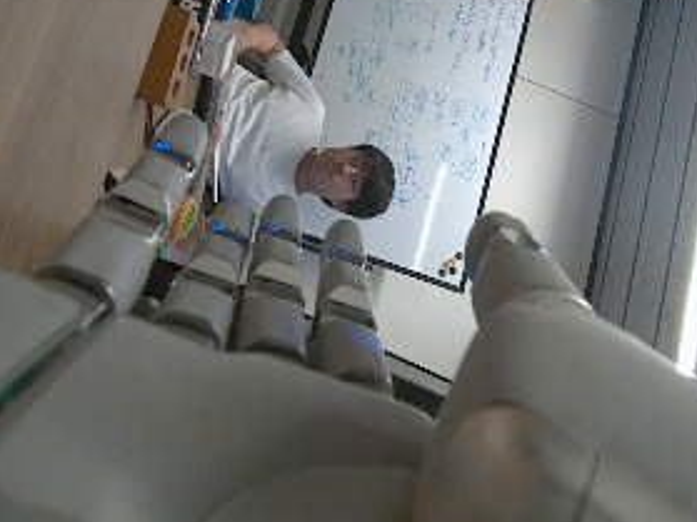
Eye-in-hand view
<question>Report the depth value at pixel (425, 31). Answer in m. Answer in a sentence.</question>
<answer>The camera is 2.19 meters from pixel (425, 31).</answer>
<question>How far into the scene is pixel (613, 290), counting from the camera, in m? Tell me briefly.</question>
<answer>2.36 meters or so.</answer>
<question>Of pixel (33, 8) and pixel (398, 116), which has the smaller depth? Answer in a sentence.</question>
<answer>Pixel (33, 8) is nearer the lens.</answer>
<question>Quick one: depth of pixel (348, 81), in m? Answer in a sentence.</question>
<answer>I'd say 2.14 meters.</answer>
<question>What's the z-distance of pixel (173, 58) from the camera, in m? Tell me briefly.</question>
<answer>0.61 meters, roughly.</answer>
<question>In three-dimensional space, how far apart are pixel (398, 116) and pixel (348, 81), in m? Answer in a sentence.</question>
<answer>They're about 0.23 meters apart.</answer>
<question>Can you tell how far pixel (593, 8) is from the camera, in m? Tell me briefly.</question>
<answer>Roughly 2.68 meters from the viewpoint.</answer>
